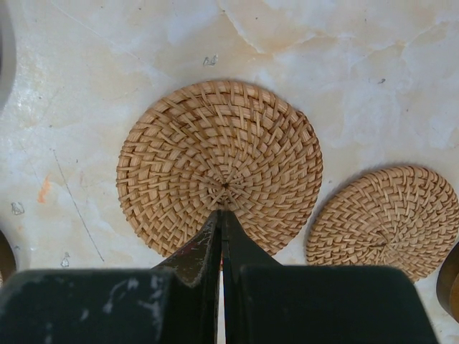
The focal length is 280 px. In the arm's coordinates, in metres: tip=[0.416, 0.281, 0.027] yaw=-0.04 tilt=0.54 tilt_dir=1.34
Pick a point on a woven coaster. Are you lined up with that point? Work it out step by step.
Woven coaster: at (219, 145)
Going straight down, the gripper lands at: (221, 206)
Gap right in the image ≈ -0.001 m
Gap up in the image ≈ 0.037 m
Image right, in the arm's axes = (cos(yaw), sin(yaw)) = (cos(-0.04), sin(-0.04)) = (0.999, -0.040)
Image up, in the arm's axes = (-sin(yaw), cos(yaw)) = (0.040, 0.999)
Move = gap right × image right + gap up × image up = -0.001 × (0.999, -0.040) + 0.037 × (0.040, 0.999) = (0.000, 0.037) m
Target = tip + move = (0.416, 0.281) + (0.000, 0.037) = (0.416, 0.318) m
Length of the move = √(0.000² + 0.037²) = 0.037 m
Lined up (within 0.02 m)? 0.037 ≥ 0.02, so no
